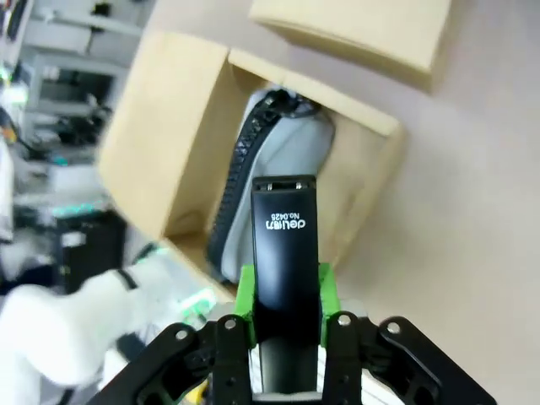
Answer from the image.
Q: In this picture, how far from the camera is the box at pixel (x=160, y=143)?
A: 0.340 m
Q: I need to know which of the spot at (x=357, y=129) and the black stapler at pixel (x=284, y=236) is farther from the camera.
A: The spot at (x=357, y=129)
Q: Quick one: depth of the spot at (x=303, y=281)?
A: 0.122 m
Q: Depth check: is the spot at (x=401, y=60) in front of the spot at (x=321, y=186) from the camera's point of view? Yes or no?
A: Yes
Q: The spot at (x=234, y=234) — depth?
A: 0.297 m
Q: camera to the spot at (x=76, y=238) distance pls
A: 1.702 m
